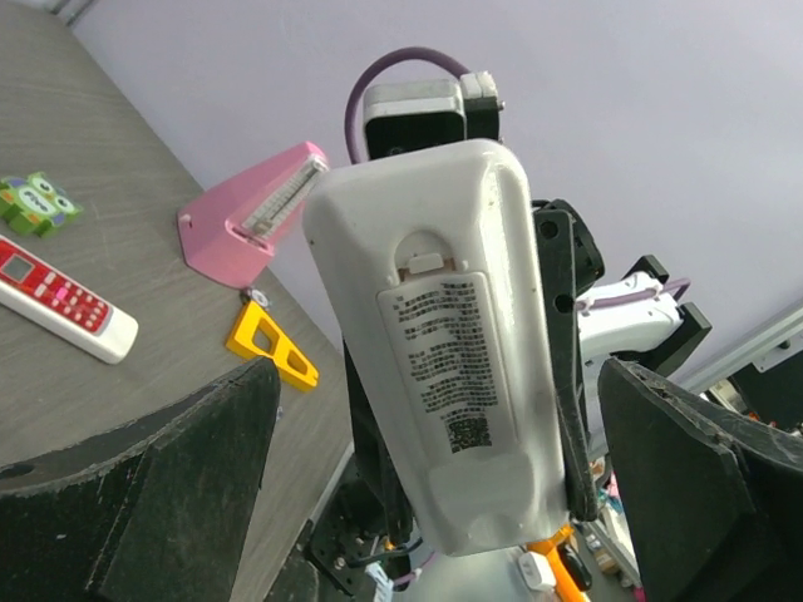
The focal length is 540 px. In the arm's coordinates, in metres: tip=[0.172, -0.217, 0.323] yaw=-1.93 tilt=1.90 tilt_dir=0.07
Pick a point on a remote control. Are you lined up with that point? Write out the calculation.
Remote control: at (1, 270)
Spot straight below the gripper: below the picture
Error right in the picture ≈ -0.183 m
Error up in the picture ≈ 0.267 m
Picture right, in the arm's axes = (cos(yaw), sin(yaw)) = (cos(-1.93), sin(-1.93)) = (-0.352, -0.936)
Picture up, in the arm's axes = (-sin(yaw), cos(yaw)) = (0.936, -0.352)
Move = error right · picture right + error up · picture up = -0.183 · (-0.352, -0.936) + 0.267 · (0.936, -0.352) = (0.314, 0.077) m
New position = tip + move = (0.172, -0.217) + (0.314, 0.077) = (0.486, -0.140) m
Distance to move = √(0.314² + 0.077²) = 0.323 m
Lined up (within 0.02 m)? 0.323 ≥ 0.02, so no
